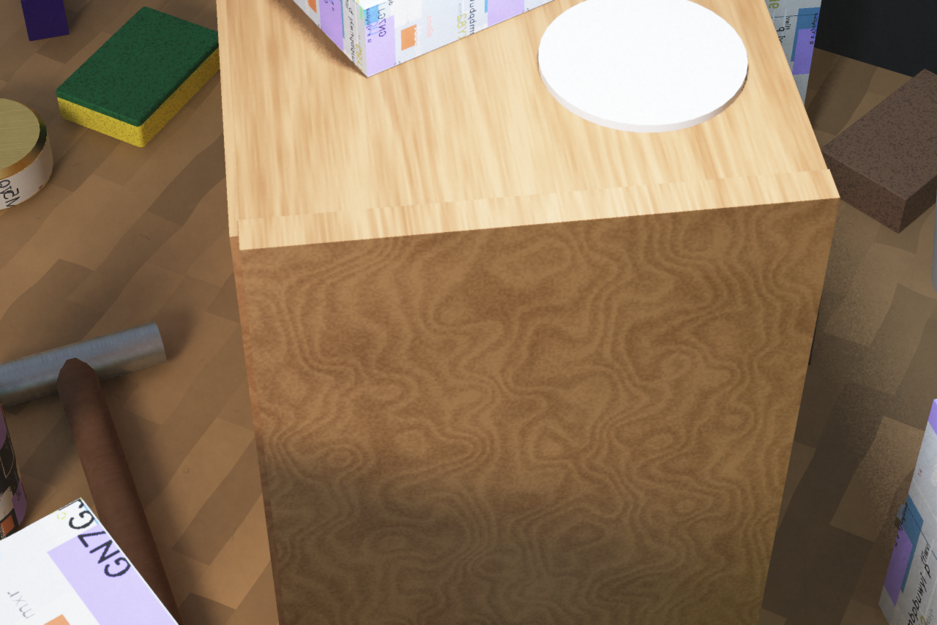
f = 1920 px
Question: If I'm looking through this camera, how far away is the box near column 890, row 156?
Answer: about 126.3 centimetres

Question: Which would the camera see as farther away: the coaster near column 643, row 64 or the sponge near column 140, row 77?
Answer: the sponge

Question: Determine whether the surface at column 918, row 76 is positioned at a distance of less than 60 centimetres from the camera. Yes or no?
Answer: no

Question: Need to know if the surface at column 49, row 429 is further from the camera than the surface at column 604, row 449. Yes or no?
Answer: yes

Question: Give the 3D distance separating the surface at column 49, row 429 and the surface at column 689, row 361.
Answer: about 49.4 centimetres

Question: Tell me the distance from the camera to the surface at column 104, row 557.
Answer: about 70.0 centimetres

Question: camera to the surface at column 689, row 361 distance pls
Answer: about 79.0 centimetres

